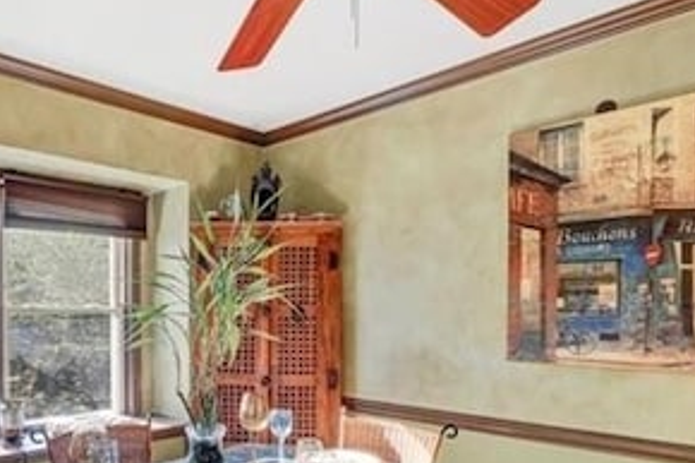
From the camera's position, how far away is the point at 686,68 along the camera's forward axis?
283cm

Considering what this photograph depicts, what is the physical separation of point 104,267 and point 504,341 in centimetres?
219

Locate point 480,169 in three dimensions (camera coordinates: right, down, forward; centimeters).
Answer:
(57, -26, 324)

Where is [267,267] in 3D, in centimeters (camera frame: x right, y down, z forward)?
(-47, 21, 348)

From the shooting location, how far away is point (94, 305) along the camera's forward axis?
10.8ft

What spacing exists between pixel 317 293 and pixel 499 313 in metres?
0.95

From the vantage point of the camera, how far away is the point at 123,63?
2.87 metres

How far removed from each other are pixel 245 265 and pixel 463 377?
170cm

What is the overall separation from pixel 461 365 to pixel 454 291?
369 millimetres

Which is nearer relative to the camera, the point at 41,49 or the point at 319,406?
the point at 41,49

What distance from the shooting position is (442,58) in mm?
3225

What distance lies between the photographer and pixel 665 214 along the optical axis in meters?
2.75

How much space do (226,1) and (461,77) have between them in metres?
1.33

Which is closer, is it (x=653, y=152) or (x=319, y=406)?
(x=653, y=152)

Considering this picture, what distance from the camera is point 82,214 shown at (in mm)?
3192

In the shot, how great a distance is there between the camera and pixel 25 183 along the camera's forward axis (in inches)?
115

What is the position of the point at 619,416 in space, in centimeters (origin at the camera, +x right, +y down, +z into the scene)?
(107, 79, 278)

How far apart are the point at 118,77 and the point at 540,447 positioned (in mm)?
2652

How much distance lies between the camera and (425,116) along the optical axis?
11.3 ft

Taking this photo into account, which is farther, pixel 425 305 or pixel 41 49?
pixel 425 305

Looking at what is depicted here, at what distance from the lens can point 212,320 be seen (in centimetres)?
167
